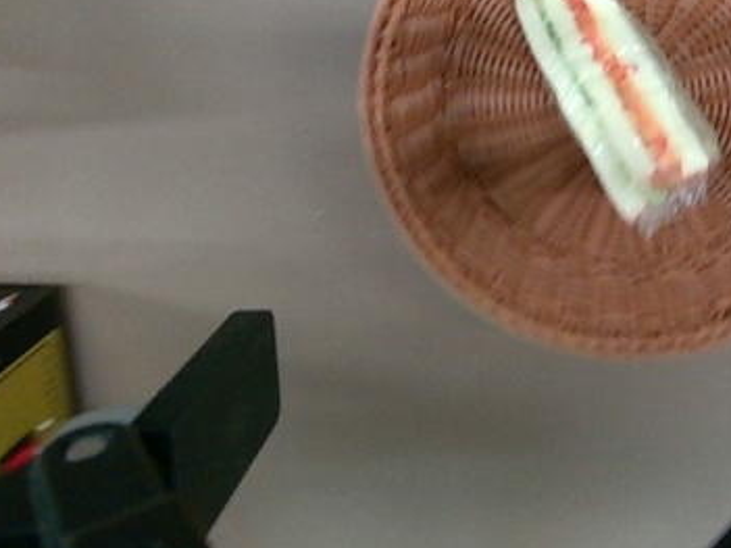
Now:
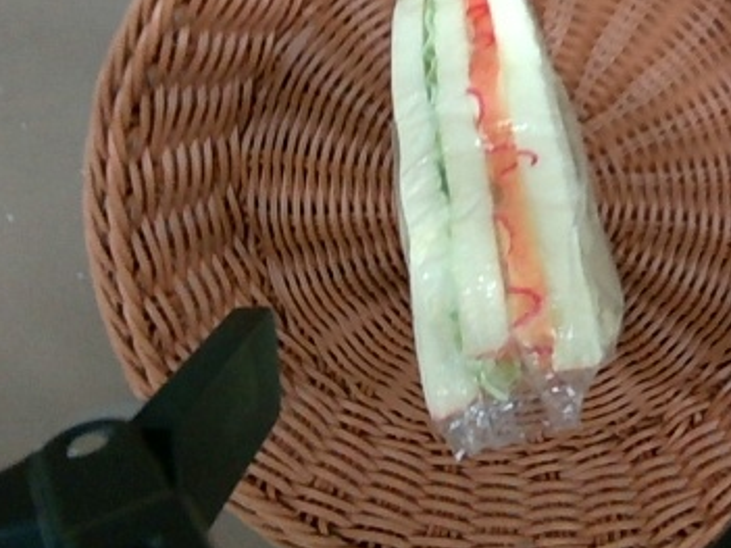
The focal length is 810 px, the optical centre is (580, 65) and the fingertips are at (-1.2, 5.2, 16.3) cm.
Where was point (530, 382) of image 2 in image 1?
[672, 189]
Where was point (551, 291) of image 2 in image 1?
[669, 136]
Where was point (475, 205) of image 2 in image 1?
[611, 104]
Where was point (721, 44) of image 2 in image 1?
out of view
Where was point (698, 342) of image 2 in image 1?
out of view
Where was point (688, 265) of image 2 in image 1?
out of view
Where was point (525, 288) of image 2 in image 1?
[654, 139]
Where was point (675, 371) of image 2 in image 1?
out of view
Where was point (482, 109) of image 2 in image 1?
[594, 49]
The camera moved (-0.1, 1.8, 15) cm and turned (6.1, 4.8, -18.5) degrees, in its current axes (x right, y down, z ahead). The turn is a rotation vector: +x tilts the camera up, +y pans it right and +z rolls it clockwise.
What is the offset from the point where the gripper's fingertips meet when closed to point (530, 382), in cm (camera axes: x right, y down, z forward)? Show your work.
In image 1: (672, 189)
Lens distortion: small
Without the rotation = (672, 189) rotated by (-6.1, -4.8, 18.5) degrees = (547, 289)
Parallax in y = 289 − 382 = -93 px
Pixels from centre = 289 − 65 = 224 px
Depth = (focal length × move down − pixels from centre × move ahead) / parallax = (810 × 1.8 − 224 × 15) / (-93) = (1458 − 3360) / (-93) = -1902 / (-93) = 20.5 cm
Right of the camera = (x − centre x) × depth / focal length = (530 − 580) × 20.5 / 810 = -1.3 cm
Down from the camera = (y − centre y) × depth / focal length = (382 − 65) × 20.5 / 810 = 8.0 cm
Offset = (right, down, depth) − fingertips = (-1.3, 8.0, 20.5) − (-1.2, 5.2, 16.3) = (-0.1, 2.8, 4.2) cm
Would closing now pinch that exact spot? no
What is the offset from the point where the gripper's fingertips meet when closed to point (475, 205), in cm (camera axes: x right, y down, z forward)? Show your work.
In image 1: (611, 104)
Lens distortion: small
Without the rotation = (611, 104) rotated by (-6.1, -4.8, 18.5) degrees = (516, 187)
Parallax in x = 516 − 475 = 41 px
Pixels from centre = 516 − 580 = -64 px
Depth = (focal length × move right − pixels from centre × move ahead) / parallax = (810 × (-0.1) − (-64) × 15) / 41 = (-81 − (-960)) / 41 = 879 / 41 = 21.4 cm
Right of the camera = (x − centre x) × depth / focal length = (475 − 580) × 21.4 / 810 = -2.8 cm
Down from the camera = (y − centre y) × depth / focal length = (205 − 65) × 21.4 / 810 = 3.7 cm
Offset = (right, down, depth) − fingertips = (-2.8, 3.7, 21.4) − (-1.2, 5.2, 16.3) = (-1.6, -1.5, 5.1) cm
Would closing now pinch that exact spot? no
